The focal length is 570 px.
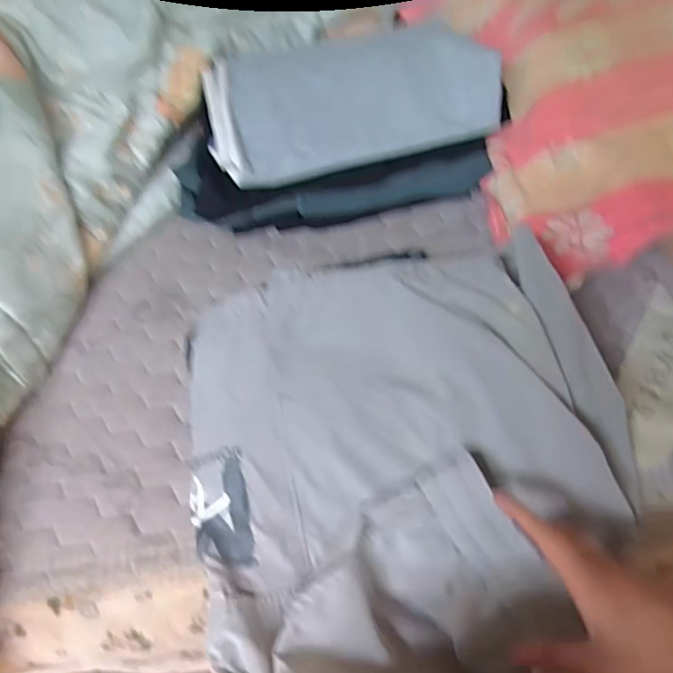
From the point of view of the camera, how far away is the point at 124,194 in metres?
0.639

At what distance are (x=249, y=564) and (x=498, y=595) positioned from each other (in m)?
0.183

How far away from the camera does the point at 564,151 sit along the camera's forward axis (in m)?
0.614

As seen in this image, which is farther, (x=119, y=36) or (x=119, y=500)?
(x=119, y=36)

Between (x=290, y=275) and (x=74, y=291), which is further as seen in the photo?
(x=74, y=291)

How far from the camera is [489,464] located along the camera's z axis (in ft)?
1.486

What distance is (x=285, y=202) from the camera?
0.628 m

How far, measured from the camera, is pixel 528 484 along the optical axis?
44.3 centimetres

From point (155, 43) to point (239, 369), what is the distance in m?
0.422

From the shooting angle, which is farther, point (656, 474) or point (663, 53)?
point (663, 53)

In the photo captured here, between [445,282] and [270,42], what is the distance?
1.432 ft

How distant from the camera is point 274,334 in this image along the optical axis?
47.2 cm

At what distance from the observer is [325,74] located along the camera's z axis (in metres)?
0.632

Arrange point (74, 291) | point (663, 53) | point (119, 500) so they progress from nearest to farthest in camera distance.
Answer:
point (119, 500) < point (74, 291) < point (663, 53)

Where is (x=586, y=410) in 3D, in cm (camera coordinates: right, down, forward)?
(19.3, 5.7, 44.2)

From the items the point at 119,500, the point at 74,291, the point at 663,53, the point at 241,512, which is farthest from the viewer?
the point at 663,53

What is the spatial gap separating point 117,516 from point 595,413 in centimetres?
39.3

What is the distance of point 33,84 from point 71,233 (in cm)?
19.4

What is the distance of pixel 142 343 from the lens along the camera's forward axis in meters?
0.573

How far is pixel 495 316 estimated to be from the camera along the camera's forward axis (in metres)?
0.456

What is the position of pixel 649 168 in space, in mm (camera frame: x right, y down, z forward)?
(318, -171, 581)

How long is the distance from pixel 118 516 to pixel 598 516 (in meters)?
0.381

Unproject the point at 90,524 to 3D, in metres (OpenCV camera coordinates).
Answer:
(-0.202, 0.154, 0.471)
